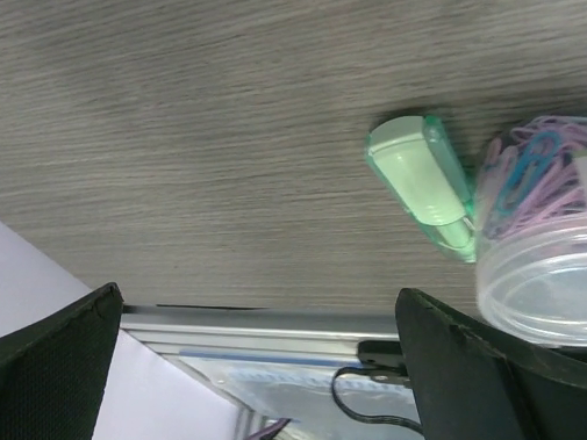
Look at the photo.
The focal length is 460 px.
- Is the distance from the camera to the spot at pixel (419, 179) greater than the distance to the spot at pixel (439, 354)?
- yes
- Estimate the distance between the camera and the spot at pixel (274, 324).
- 34.4 centimetres
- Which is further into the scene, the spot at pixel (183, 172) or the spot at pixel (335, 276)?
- the spot at pixel (335, 276)
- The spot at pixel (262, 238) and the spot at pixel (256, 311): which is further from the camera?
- the spot at pixel (256, 311)
